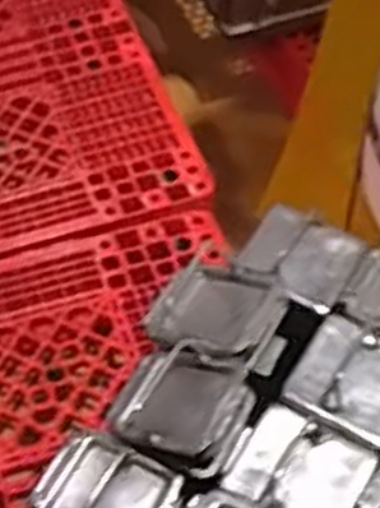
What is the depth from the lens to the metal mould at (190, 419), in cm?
87.5
